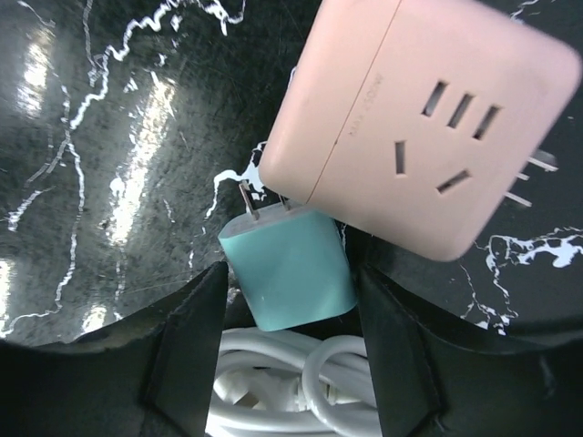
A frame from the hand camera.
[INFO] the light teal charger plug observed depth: 5.0 inches
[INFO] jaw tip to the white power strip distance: 2.1 inches
